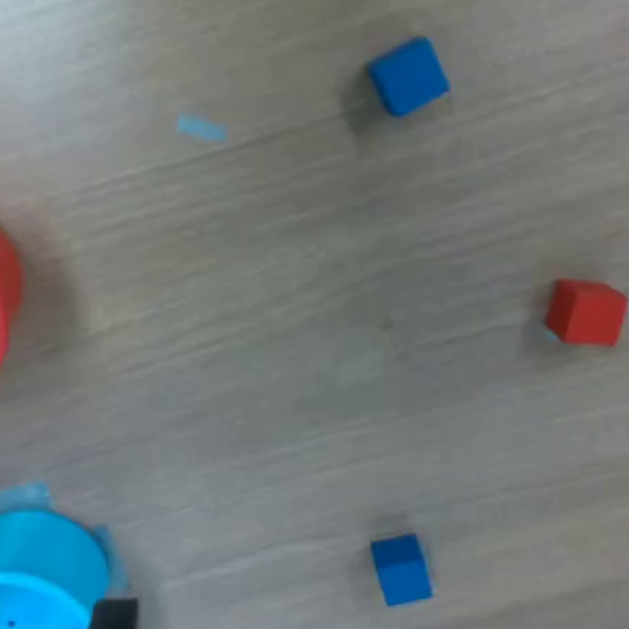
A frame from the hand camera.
**Question:** With x increasing rightward, is the step dx from the image centre to the blue cup positive?
**Answer:** No

**Question:** Would a person facing the camera see the blue cup to the right of the blue cube at column 407, row 76?
**Answer:** Yes

